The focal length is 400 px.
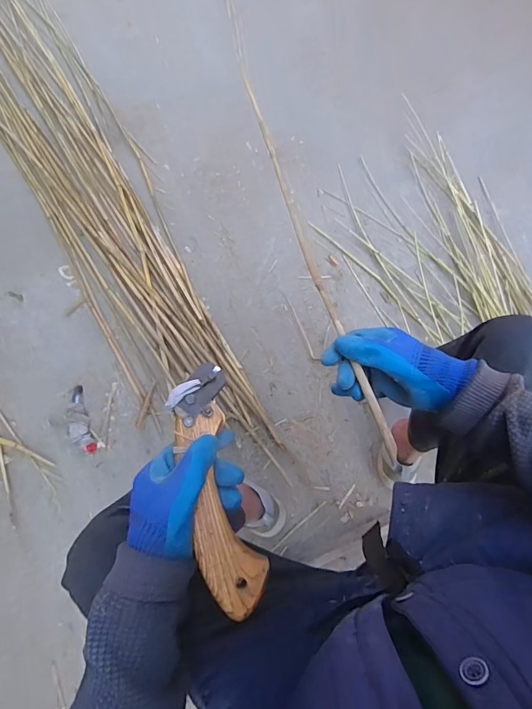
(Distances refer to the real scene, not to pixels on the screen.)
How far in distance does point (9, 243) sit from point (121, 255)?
325mm

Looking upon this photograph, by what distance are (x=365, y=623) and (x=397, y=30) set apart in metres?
1.818

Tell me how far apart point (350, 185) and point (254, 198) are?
27.4cm

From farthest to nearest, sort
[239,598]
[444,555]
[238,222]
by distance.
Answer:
[238,222] → [444,555] → [239,598]

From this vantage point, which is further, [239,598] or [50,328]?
[50,328]

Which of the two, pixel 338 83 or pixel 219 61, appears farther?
pixel 338 83

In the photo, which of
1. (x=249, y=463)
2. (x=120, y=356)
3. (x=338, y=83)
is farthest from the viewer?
(x=338, y=83)

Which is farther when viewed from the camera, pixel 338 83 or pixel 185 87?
pixel 338 83

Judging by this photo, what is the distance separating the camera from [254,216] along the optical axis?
1107mm

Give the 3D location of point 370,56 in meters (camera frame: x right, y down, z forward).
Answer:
(0.379, -1.071, 1.421)

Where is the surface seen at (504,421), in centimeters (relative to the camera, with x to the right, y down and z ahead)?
(22.3, 6.3, 36.7)

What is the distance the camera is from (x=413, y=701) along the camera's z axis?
0.773ft

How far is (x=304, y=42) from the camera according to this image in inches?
56.85

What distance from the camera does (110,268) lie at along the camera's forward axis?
3.406ft

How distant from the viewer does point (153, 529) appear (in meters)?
0.330

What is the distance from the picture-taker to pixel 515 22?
1.337 metres

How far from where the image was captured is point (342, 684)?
265 mm

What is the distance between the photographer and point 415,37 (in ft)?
4.588

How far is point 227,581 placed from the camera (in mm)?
346

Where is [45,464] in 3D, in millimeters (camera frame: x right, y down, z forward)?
(-494, 248, 918)

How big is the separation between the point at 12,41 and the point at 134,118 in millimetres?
510

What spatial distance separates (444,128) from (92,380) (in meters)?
1.322

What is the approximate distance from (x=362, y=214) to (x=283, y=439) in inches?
25.58
